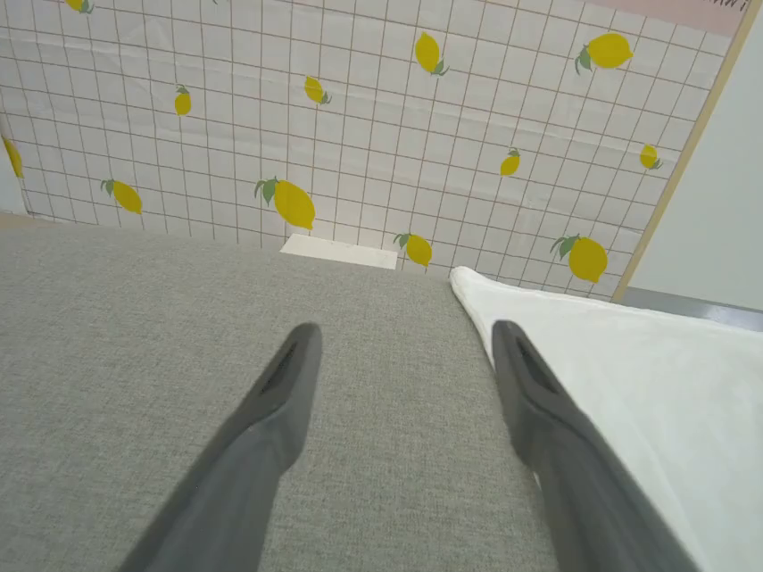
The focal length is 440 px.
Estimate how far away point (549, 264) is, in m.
0.885
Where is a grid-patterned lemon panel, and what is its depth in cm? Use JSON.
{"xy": [357, 134], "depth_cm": 78.0}
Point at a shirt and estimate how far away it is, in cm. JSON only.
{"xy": [758, 428], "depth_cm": 25.7}
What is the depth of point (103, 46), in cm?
73.1
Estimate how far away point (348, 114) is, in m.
0.763
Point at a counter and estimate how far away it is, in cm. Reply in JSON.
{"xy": [45, 402], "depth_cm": 20.6}
